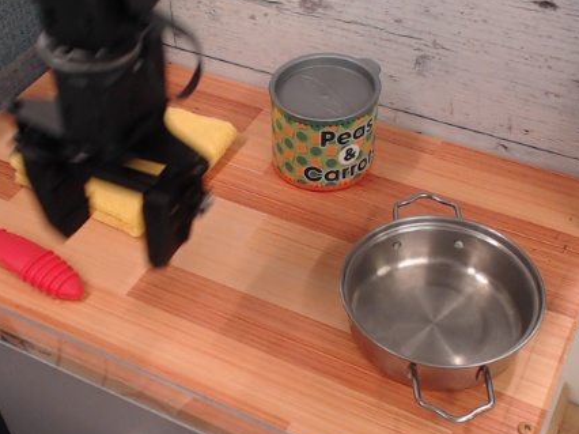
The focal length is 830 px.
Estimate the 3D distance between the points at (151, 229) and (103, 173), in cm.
3.4
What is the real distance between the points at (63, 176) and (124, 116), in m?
0.068
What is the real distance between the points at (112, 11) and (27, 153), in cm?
9.3
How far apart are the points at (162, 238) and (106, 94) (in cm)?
7.3
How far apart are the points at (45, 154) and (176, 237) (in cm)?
7.2
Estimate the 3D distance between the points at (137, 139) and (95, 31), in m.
0.059
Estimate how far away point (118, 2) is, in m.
0.319
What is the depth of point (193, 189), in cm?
36.3
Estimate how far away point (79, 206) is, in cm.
42.1
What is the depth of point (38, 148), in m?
0.379
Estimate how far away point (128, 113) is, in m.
0.355
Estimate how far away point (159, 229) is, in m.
0.372
